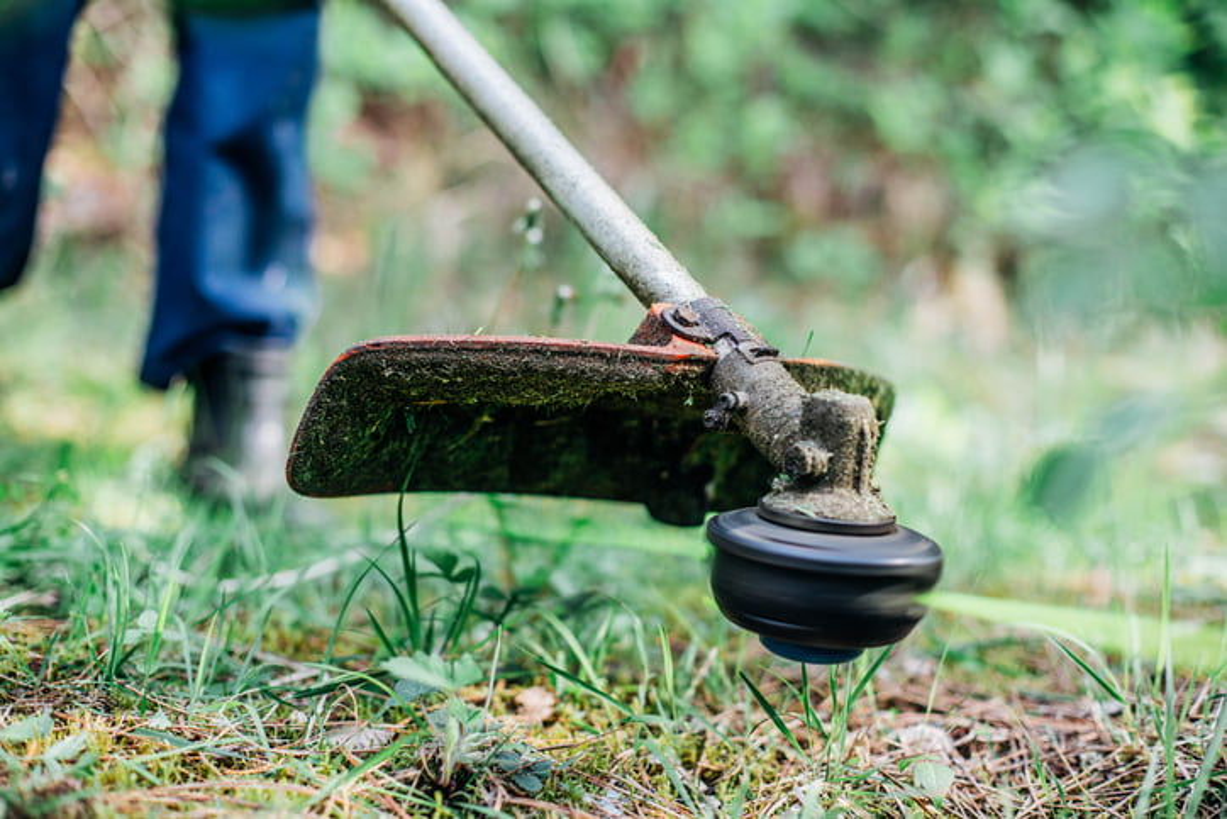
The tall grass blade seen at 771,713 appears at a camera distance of 25.8 in.
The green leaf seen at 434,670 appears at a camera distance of 25.2 in.
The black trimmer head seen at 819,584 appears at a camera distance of 22.2 in.
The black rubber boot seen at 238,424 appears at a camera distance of 45.9 in.
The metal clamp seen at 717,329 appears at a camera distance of 25.9 in.
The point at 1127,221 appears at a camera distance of 18.5 in.
